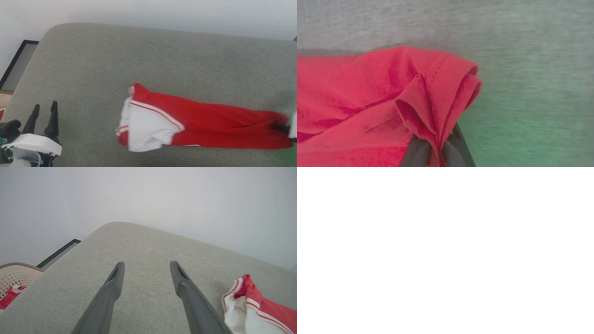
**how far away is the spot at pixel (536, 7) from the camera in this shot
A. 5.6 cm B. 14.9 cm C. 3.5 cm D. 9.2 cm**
D.

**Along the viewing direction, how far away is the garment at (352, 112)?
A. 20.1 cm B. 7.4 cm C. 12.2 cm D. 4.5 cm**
C.

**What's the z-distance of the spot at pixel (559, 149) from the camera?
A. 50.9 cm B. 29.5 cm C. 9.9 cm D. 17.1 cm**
C.

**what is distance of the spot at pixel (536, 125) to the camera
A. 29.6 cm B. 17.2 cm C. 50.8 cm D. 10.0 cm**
D.

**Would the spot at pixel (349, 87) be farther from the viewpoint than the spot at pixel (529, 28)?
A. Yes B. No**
A.

